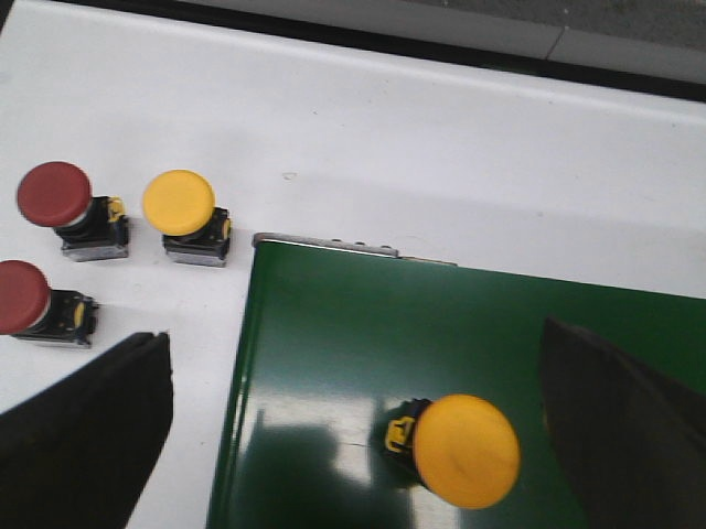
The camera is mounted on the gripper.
(1) In a camera coordinate system whose z axis points into the scene, would the red button at pixel x=25, y=292 sit at a lower z than the yellow button at pixel x=464, y=445?
Solution: no
(2) If you trim the photo inward from its left edge, which gets cut off first, the red-capped button at pixel x=55, y=190 or the yellow button at pixel x=464, y=445?
Solution: the red-capped button
(3) To swap the yellow button at pixel x=464, y=445 and the red-capped button at pixel x=55, y=190, which way should someone at the camera slide the red-capped button at pixel x=55, y=190, right or left?
Solution: right
